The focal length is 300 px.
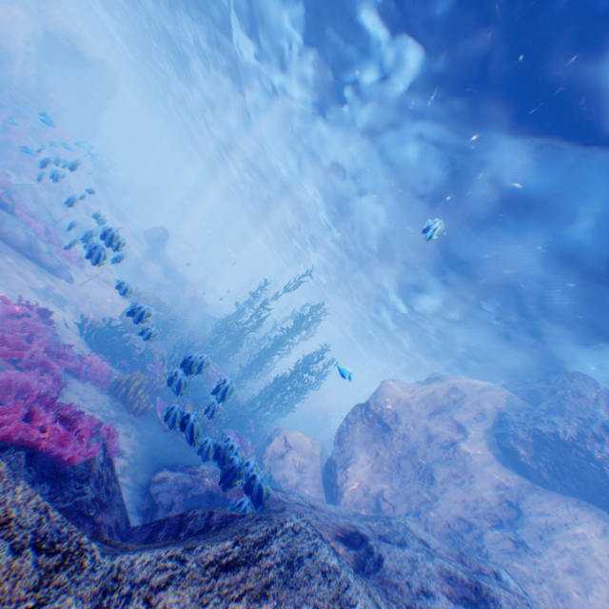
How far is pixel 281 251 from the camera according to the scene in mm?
44312

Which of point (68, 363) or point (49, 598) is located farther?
point (68, 363)

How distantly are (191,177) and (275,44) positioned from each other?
64.3 meters

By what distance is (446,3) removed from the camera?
22.2 feet

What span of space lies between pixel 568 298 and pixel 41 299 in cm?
1712

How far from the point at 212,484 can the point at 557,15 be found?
38.4 ft

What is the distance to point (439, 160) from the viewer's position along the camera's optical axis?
9.98 m

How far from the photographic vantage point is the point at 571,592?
7277 mm

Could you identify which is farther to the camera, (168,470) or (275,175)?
(275,175)

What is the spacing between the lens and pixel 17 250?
11.0 metres

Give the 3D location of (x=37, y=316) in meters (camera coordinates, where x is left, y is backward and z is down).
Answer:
(7.42, -8.47, 0.33)

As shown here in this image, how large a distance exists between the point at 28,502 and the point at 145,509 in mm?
5293

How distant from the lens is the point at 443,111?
865 cm

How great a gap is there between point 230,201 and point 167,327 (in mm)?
38025

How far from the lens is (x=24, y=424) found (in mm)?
3707

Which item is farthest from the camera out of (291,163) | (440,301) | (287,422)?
(287,422)

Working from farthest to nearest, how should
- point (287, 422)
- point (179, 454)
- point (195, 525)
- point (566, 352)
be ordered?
point (287, 422) > point (566, 352) > point (179, 454) > point (195, 525)

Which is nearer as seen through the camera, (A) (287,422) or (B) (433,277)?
(B) (433,277)

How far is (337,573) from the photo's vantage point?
2.46 metres

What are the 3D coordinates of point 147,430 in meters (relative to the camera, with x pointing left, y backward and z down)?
(4.29, -8.34, 3.45)

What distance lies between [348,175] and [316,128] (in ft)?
8.59

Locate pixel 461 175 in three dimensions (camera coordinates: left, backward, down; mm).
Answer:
(-5002, -9672, -4095)

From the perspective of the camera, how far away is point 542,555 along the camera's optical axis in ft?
25.9
